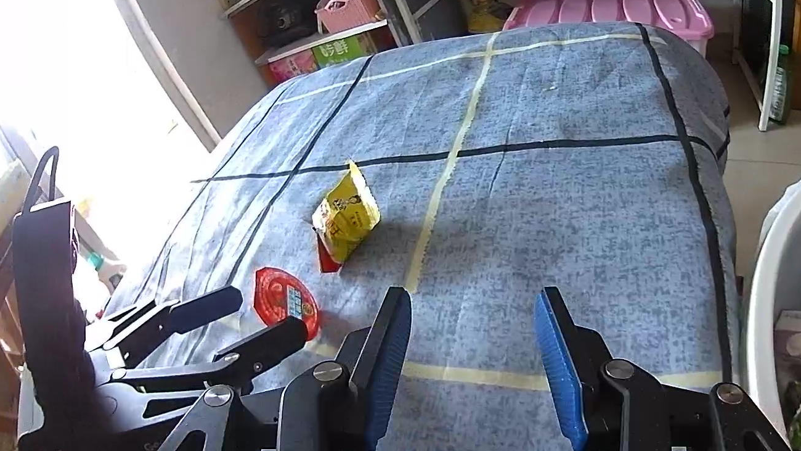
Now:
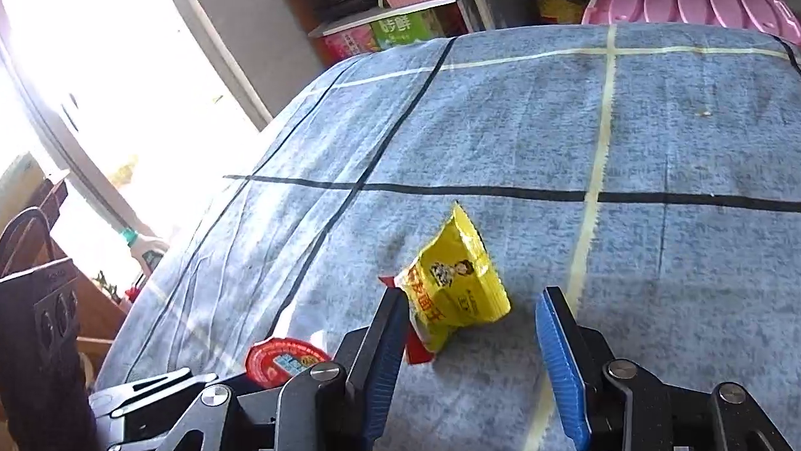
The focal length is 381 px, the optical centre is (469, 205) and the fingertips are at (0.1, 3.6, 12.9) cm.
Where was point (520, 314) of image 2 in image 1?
[396, 231]
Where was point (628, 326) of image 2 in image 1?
[466, 229]
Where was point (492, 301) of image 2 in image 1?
[371, 217]
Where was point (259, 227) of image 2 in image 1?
[219, 212]
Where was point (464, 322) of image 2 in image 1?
[357, 237]
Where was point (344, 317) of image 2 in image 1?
[281, 256]
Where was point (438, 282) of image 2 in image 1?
[337, 208]
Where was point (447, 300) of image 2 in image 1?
[342, 219]
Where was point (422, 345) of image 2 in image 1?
[330, 257]
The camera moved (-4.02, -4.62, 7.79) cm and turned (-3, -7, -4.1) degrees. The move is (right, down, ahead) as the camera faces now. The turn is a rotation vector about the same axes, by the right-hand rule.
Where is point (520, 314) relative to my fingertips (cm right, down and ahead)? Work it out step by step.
In image 1: (396, 231)
Lens distortion: small
Without the rotation = (396, 231) rotated by (3, 7, 4.1) degrees = (443, 207)
Parallax in y = 207 − 314 = -107 px
Pixels from centre = 207 − 205 = 2 px
Depth = (focal length × move down − pixels from centre × move ahead) ÷ parallax = (381 × (-4.62) − 2 × 7.79) ÷ (-107) = (-1760.22 − 15.58) ÷ (-107) = -1775.8 ÷ (-107) = 16.6 cm
Right of the camera ≈ 2.3 cm
Down from the camera ≈ 5.0 cm
From the fingertips = (right, down, depth) − fingertips = (2.3, 5.0, 16.6) − (0.1, 3.6, 12.9) = (2.2, 1.4, 3.7) cm
Between the fingers? no
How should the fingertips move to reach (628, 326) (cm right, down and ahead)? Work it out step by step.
In image 1: (466, 229)
Lens distortion: too large to triangulate
Depth ≈ 14.0 cm
Right of the camera ≈ 6.5 cm
Down from the camera ≈ 4.9 cm
From the fingertips = (right, down, depth) − fingertips = (6.5, 4.9, 14.0) − (0.1, 3.6, 12.9) = (6.4, 1.3, 1.1) cm
Between the fingers? no
